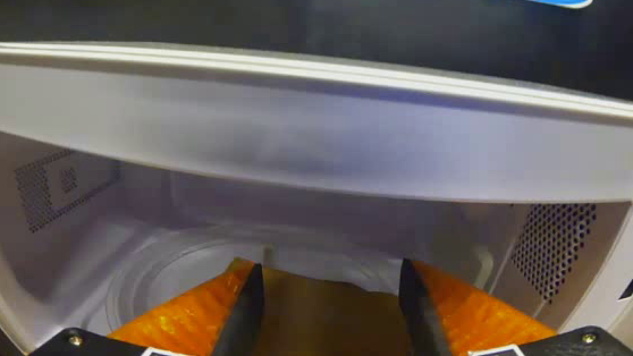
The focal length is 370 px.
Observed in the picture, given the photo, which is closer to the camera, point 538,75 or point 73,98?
point 73,98

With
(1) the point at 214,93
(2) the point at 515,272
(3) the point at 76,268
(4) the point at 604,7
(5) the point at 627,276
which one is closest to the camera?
(1) the point at 214,93

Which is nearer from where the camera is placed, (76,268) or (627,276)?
(627,276)

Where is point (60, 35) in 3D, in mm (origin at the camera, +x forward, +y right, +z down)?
(394, -366, -208)

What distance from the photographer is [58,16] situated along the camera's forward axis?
1.255 ft

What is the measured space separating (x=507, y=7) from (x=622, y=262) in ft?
1.137

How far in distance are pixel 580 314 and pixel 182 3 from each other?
46.9 cm

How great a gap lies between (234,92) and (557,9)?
417 mm

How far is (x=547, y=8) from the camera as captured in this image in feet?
1.029

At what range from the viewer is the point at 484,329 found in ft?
0.310

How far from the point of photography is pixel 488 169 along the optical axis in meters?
0.081

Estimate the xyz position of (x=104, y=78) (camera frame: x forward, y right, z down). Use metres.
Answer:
(0.080, -0.054, -0.026)

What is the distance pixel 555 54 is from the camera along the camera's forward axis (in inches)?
13.22

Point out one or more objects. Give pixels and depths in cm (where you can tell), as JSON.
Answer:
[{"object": "white microwave", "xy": [325, 135], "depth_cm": 8.1}, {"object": "burger", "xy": [330, 339]}, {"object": "glass turntable", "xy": [160, 277]}]

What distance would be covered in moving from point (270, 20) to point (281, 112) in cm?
33.8

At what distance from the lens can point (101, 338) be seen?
0.257 ft

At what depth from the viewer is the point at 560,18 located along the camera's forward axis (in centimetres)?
31.7

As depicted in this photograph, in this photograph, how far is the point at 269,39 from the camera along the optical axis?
14.65 inches
